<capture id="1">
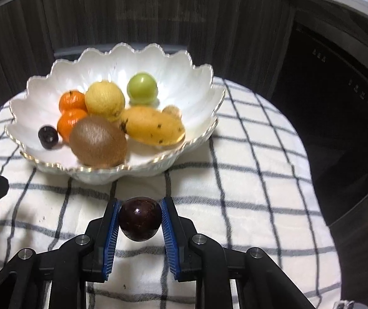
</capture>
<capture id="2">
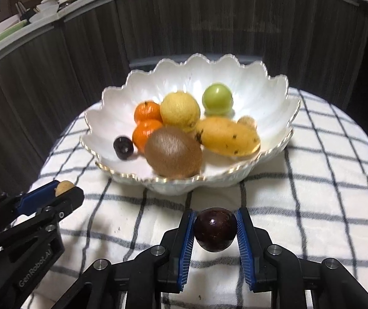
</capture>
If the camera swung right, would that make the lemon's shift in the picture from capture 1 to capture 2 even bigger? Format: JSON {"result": "no"}
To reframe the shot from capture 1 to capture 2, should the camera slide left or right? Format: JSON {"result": "left"}
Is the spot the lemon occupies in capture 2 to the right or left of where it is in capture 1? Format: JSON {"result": "right"}
